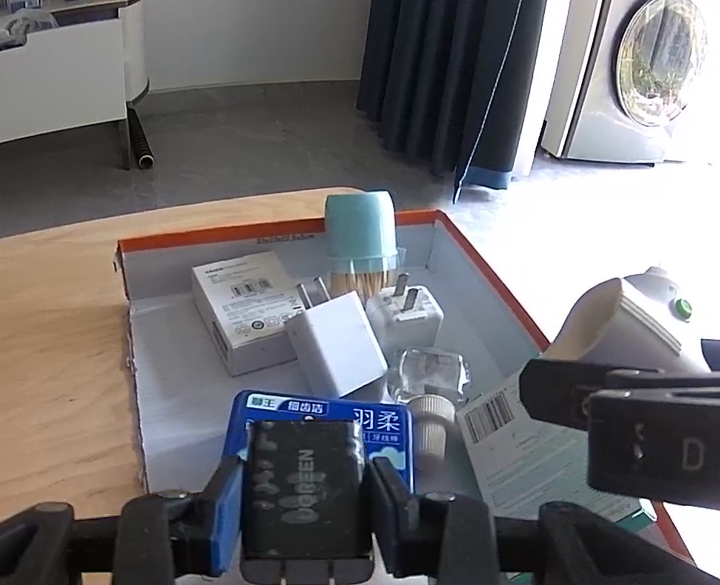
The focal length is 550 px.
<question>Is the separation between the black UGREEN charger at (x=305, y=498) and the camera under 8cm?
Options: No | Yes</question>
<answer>No</answer>
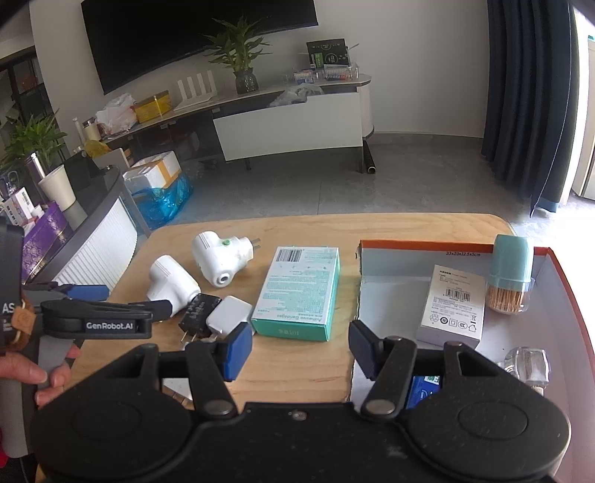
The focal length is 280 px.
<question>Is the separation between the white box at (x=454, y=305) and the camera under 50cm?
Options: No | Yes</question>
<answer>Yes</answer>
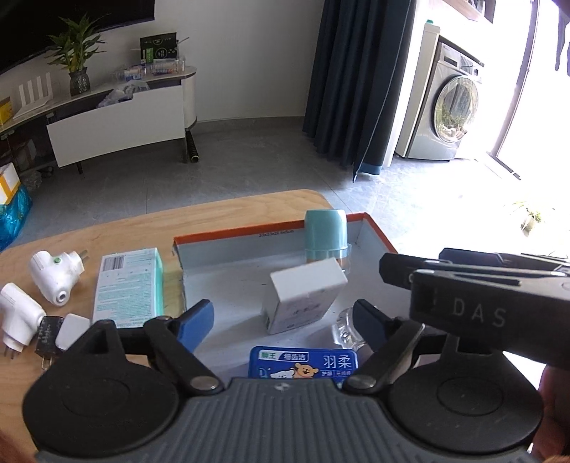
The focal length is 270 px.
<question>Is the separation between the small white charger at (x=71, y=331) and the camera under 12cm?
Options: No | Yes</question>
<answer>No</answer>
